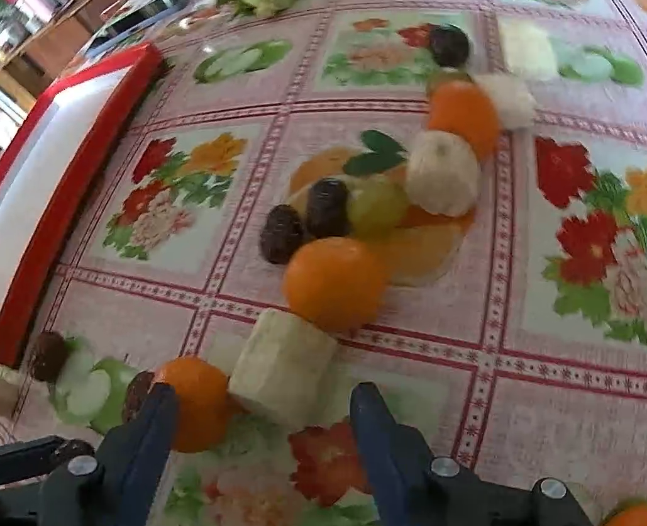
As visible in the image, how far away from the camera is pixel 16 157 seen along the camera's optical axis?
328mm

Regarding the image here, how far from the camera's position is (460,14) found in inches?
8.67

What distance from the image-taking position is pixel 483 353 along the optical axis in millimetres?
128

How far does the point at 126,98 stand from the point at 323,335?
0.256 meters

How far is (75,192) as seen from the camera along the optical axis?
0.229 metres

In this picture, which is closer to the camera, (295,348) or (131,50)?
(295,348)

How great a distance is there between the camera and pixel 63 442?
127 millimetres

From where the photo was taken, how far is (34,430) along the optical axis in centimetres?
16.5

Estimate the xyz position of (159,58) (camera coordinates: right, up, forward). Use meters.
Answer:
(-0.139, 0.188, 0.291)

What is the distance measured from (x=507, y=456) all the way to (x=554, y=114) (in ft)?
0.523

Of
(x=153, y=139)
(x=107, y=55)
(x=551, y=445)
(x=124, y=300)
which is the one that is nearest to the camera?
(x=551, y=445)

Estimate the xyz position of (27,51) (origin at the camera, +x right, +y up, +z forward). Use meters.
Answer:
(-1.240, 0.992, 1.144)

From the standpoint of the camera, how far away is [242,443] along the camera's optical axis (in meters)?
0.136

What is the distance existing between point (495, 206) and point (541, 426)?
89 millimetres

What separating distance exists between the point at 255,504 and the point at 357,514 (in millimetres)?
39

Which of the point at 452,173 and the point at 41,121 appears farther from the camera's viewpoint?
the point at 41,121

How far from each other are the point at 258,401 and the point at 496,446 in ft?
0.273

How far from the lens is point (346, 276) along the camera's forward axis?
5.02 inches

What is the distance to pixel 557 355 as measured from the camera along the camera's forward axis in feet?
0.388

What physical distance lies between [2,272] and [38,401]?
0.484 feet

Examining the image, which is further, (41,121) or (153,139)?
(41,121)

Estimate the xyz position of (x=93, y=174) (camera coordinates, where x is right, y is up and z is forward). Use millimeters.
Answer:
(-166, 69, 243)

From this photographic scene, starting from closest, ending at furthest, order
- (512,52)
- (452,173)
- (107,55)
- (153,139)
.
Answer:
(452,173), (512,52), (153,139), (107,55)
